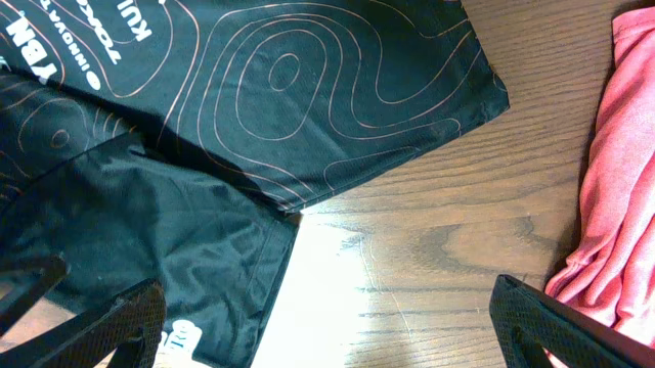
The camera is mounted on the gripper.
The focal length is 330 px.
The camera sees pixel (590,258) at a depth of 24.3 cm.
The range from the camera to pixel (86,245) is 27.9 cm.
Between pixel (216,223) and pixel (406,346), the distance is 19.2 cm.
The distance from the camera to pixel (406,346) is 28.3 cm.
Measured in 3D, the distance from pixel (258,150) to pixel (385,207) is 11.1 cm.
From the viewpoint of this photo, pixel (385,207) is 26.6 cm away.
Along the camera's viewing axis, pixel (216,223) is 27.3 cm out.
